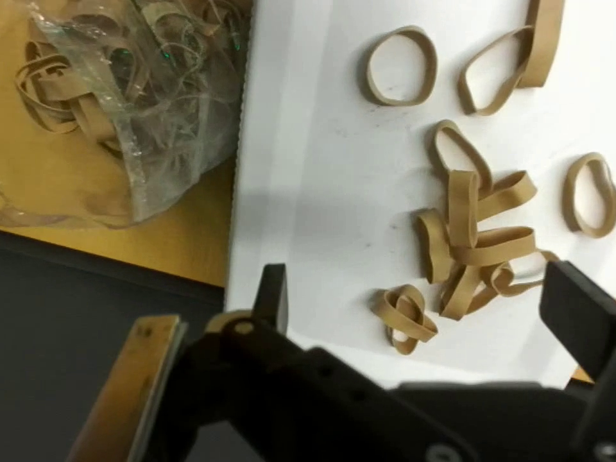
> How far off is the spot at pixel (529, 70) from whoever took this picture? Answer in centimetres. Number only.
24.5
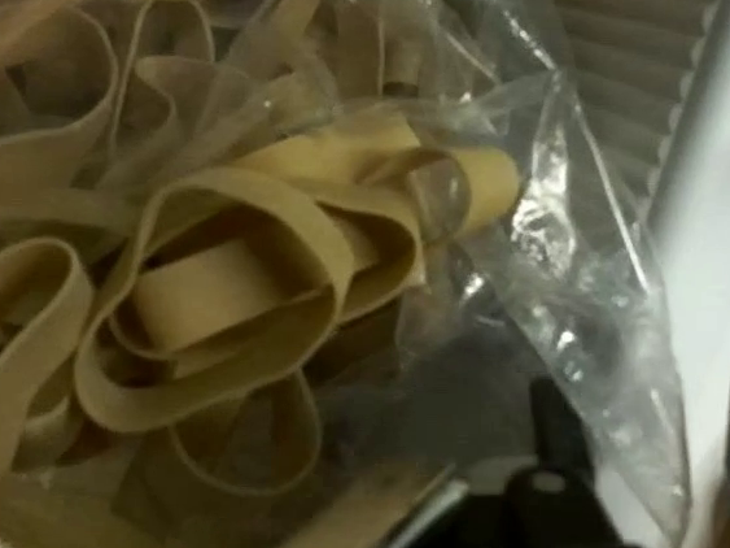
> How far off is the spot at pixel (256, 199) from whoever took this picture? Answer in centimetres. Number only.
14.2
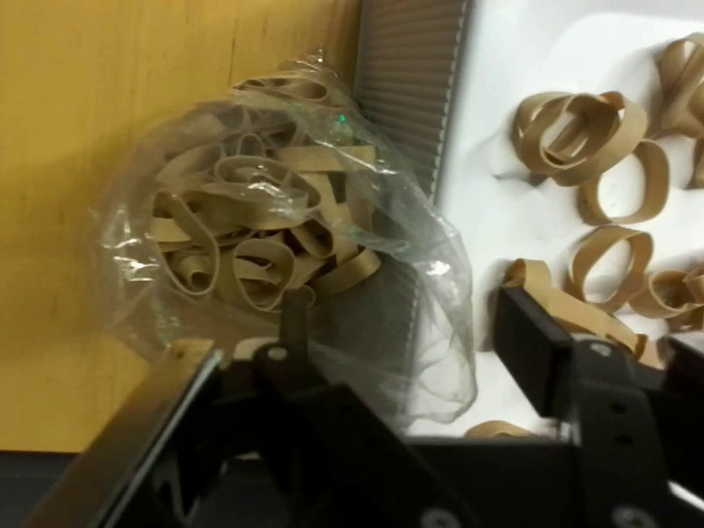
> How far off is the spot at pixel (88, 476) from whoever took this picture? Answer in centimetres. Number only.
8.1
